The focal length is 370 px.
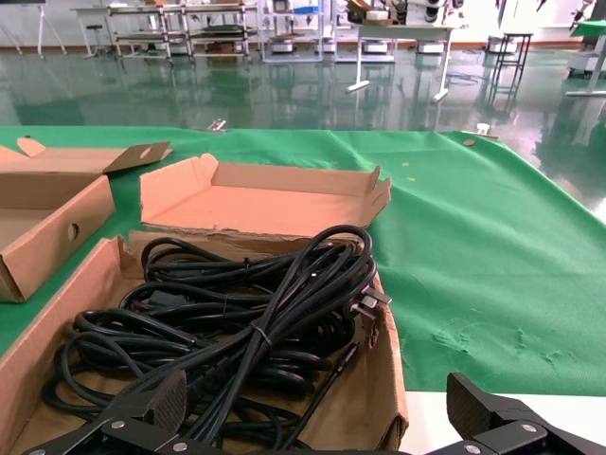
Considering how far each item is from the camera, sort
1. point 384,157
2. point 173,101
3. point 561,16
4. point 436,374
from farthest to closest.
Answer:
1. point 561,16
2. point 173,101
3. point 384,157
4. point 436,374

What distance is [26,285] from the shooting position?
335 millimetres

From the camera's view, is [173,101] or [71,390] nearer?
[71,390]

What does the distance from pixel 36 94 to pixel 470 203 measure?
406.8cm

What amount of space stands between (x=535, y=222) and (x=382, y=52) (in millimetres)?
3745

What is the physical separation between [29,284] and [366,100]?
9.536 ft

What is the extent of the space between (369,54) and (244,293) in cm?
387.7

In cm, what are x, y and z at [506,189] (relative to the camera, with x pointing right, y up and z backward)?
(27.2, 5.3, -49.8)

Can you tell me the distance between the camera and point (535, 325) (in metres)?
0.30

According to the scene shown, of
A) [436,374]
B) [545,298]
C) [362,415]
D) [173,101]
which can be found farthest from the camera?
[173,101]

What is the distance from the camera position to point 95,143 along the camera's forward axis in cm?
71.1

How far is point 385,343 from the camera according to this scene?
0.23 m

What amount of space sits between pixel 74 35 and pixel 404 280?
5327 mm

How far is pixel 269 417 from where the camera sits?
0.744 feet

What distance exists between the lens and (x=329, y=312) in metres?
0.25

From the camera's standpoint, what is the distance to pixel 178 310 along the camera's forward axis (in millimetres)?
291

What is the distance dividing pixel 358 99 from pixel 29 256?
9.569 feet

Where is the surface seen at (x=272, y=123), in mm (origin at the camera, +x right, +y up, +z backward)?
(-229, 743, -2627)

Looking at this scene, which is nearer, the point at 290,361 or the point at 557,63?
the point at 290,361

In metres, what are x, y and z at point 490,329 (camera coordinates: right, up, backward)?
(0.152, -0.082, -0.302)

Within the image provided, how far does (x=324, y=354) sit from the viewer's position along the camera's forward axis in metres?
0.27

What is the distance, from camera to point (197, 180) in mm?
500

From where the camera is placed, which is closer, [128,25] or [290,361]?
[290,361]
